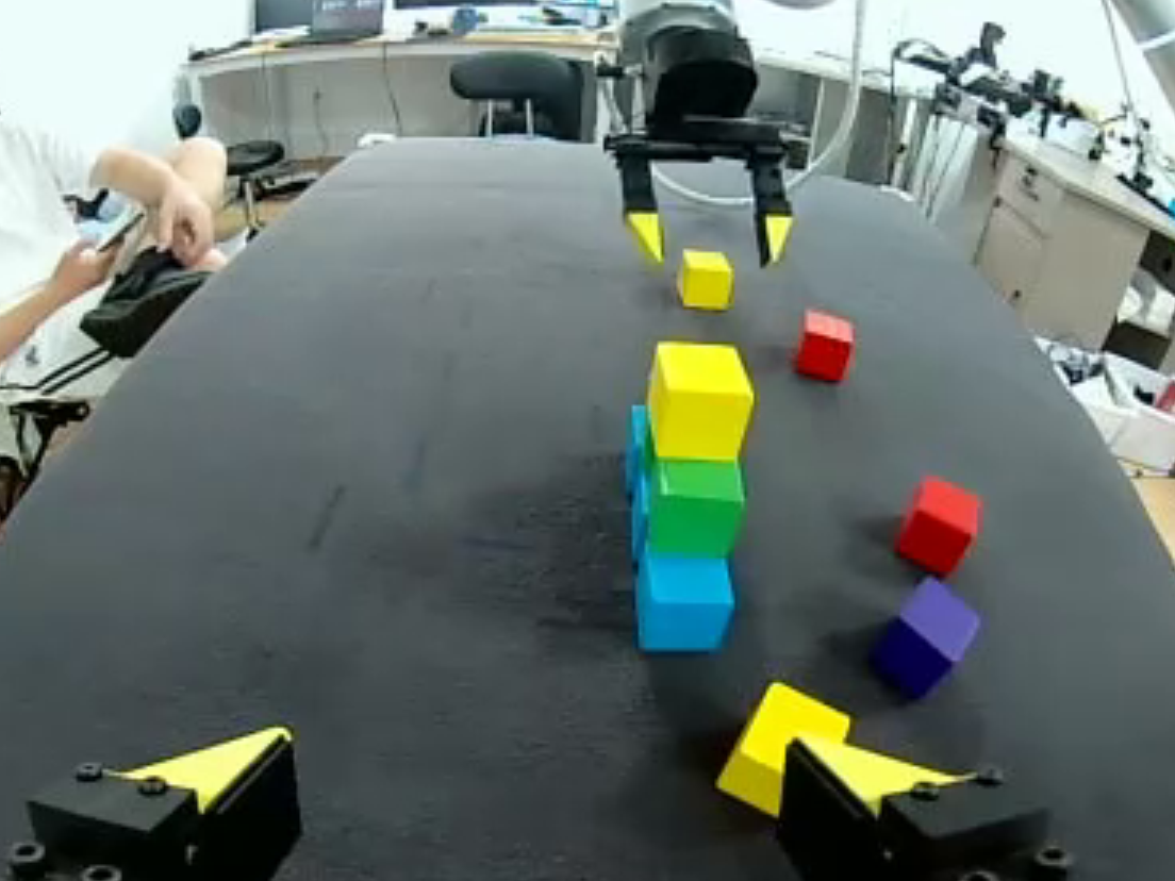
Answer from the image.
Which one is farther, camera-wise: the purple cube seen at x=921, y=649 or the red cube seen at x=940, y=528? the red cube
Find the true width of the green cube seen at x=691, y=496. 3 centimeters
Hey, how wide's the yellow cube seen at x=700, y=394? 4 centimeters
